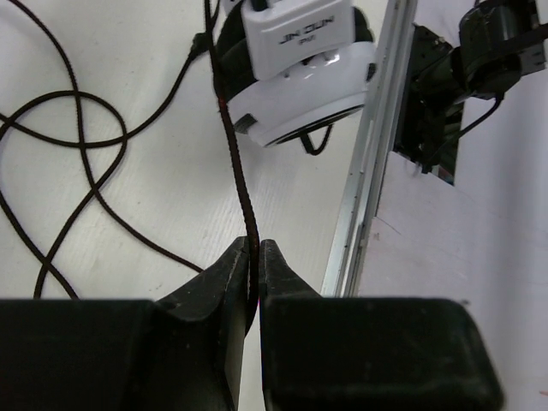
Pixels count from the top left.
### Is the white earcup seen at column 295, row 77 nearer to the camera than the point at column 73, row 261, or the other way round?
The white earcup seen at column 295, row 77.

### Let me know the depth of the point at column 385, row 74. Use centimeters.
~44.3 cm.

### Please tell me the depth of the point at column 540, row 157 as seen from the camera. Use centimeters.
~54.8 cm.

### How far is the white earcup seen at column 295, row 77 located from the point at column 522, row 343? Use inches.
~19.9 in.

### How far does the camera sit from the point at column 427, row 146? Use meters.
~0.439 m.

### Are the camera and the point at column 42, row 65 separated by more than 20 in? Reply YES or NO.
NO.

